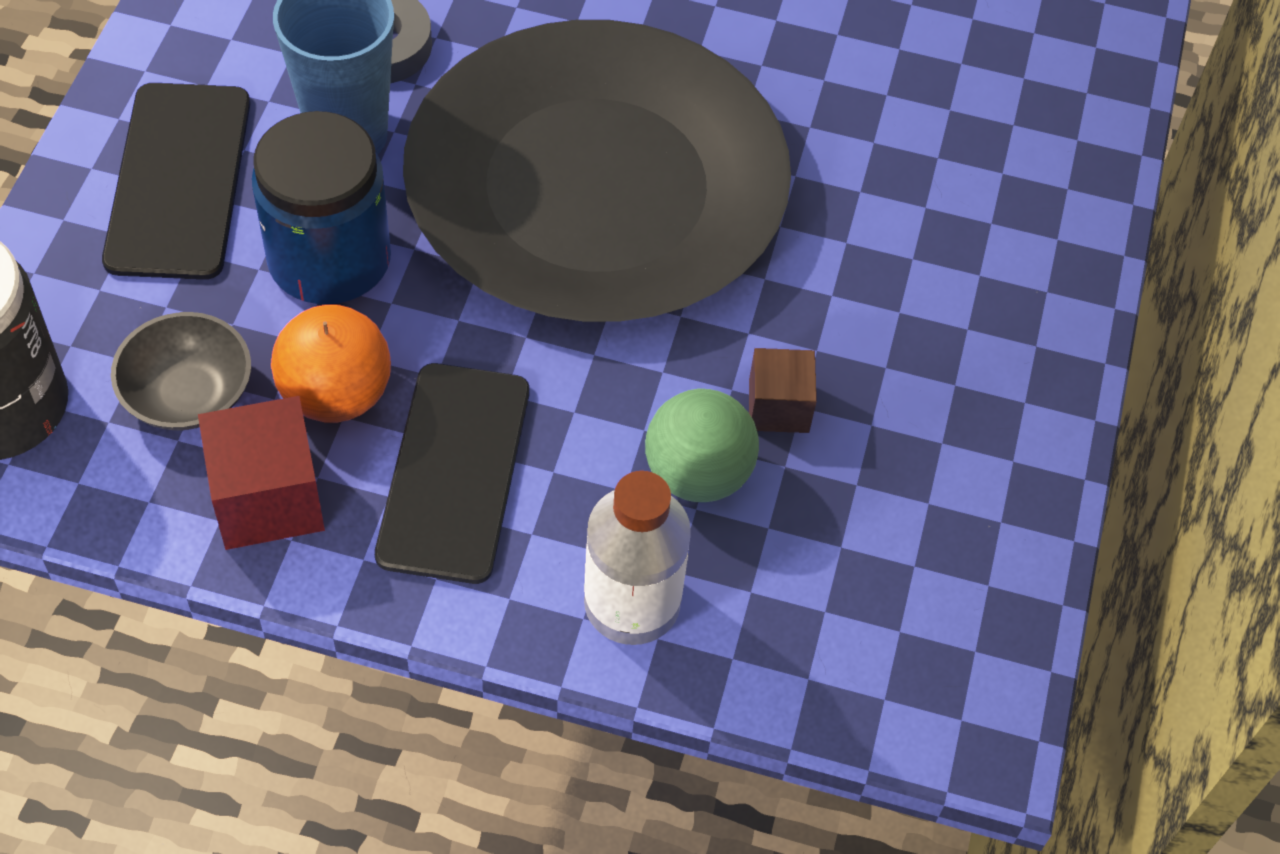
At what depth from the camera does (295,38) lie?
124.0 cm

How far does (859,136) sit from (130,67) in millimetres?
495

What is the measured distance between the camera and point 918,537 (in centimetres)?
115.9

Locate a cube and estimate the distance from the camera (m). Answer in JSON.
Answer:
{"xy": [260, 472], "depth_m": 1.095}

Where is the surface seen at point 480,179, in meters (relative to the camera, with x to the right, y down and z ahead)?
(-0.104, -0.162, 1.279)

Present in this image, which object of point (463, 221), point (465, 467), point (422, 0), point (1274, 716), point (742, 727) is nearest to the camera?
point (1274, 716)

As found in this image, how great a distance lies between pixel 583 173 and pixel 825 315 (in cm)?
18.8

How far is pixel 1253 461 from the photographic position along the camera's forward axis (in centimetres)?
104.5

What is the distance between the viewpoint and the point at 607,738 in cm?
192.1

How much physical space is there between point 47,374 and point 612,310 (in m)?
0.338

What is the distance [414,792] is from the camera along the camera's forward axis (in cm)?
188.3

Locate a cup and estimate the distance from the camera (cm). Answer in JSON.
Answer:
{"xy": [339, 76], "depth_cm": 120.0}

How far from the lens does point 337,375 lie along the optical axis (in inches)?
44.62

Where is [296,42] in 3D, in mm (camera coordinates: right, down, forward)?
(-218, -244, 1242)

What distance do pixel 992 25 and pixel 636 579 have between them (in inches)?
21.88

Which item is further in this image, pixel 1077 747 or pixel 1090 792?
pixel 1077 747

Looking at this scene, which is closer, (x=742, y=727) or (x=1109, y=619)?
(x=742, y=727)

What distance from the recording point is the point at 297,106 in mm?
1312

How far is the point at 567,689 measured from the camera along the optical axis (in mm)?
1097
